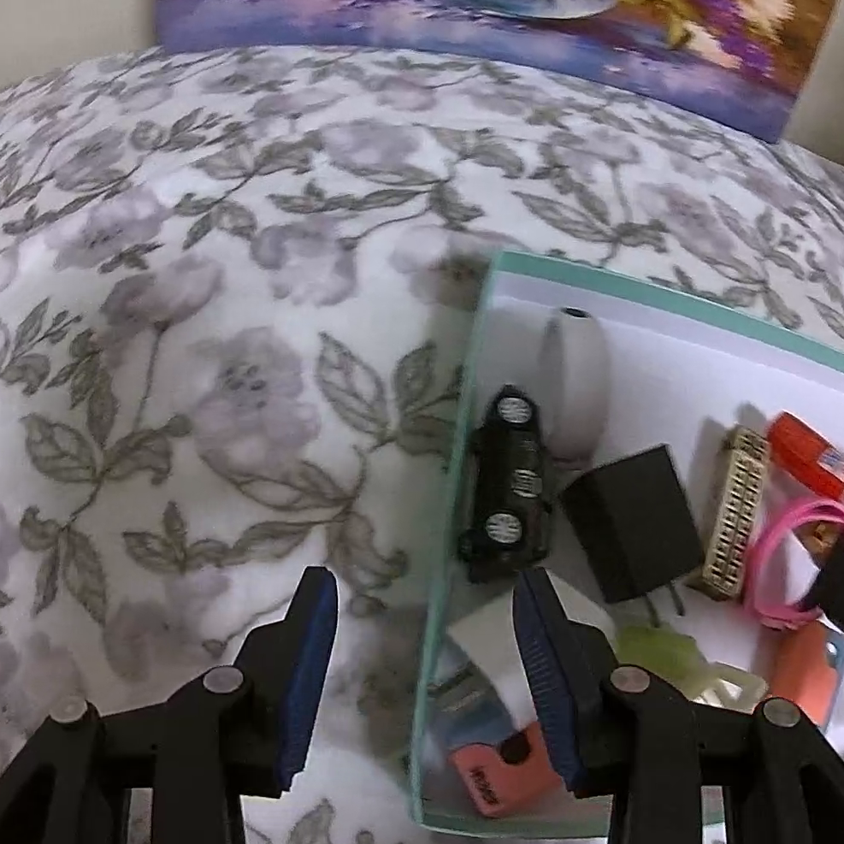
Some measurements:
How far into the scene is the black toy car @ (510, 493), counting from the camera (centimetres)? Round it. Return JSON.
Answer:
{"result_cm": 17}
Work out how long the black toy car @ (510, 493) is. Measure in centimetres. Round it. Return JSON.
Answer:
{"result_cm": 7}
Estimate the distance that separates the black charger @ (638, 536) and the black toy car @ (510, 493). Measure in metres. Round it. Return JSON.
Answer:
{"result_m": 0.05}
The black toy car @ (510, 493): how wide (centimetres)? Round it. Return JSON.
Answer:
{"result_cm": 3}
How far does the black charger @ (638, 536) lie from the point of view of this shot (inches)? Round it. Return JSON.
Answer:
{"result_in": 7}
